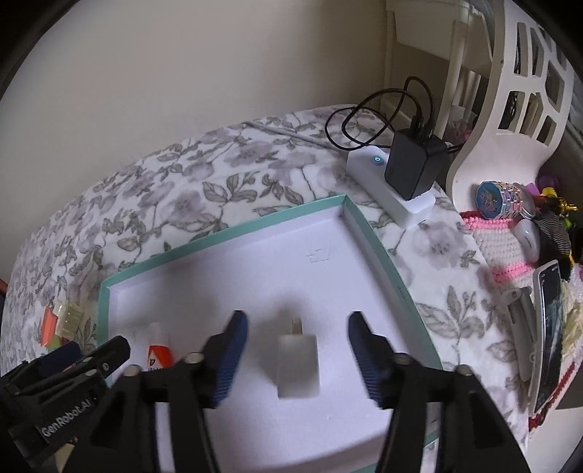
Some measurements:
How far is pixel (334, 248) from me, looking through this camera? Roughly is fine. 22 cm
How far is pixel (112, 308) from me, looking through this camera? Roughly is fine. 19 cm
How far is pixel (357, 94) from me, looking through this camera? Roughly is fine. 40 cm
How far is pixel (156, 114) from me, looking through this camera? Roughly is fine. 32 cm
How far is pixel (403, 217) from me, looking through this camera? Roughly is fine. 21 cm
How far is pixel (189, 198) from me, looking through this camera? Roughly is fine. 27 cm
